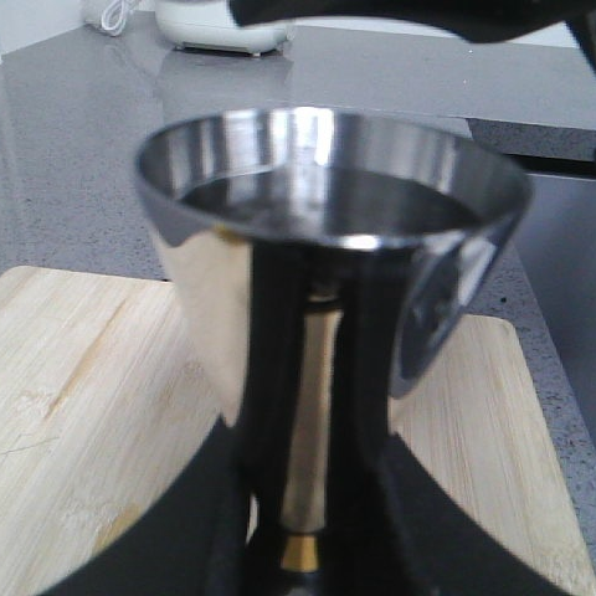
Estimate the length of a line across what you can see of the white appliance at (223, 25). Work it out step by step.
Actual size ~ 20.6 cm
Opposite edges: (156, 19), (291, 32)
Size in pixels = sqrt((291 - 156)**2 + (32 - 19)**2) = 136 px
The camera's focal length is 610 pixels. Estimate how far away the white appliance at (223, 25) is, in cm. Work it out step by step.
Depth = focal length * actual size / size in pixels = 610 * 20.6 / 136 = 92.4 cm
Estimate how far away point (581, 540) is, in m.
0.22
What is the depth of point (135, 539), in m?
0.07
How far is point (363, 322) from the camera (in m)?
0.07
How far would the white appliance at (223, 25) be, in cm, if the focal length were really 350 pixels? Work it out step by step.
Depth = focal length * actual size / size in pixels = 350 * 20.6 / 136 = 53.0 cm
